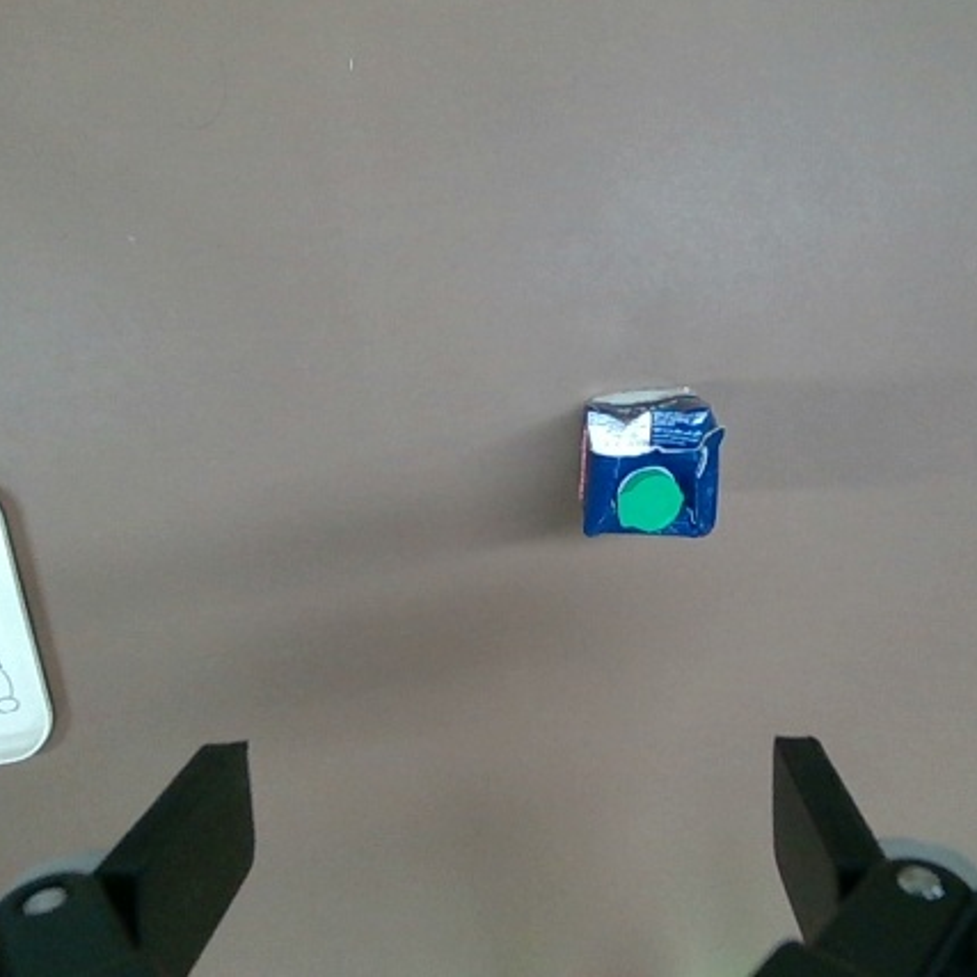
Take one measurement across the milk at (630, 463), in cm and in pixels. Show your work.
Physical size ≈ 7.0 cm
Edges: (582, 463), (717, 463)
Size in the image = 717 − 582 = 135 px
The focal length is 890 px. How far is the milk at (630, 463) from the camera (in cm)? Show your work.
Distance = focal length × physical size / size in the image = 890 × 7.0 / 135 = 46.1 cm
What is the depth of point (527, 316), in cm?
63.9
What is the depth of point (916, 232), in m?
0.623
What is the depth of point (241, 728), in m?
0.678
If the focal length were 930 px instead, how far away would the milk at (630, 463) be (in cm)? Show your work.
Distance = focal length × physical size / size in the image = 930 × 7.0 / 135 = 48.2 cm
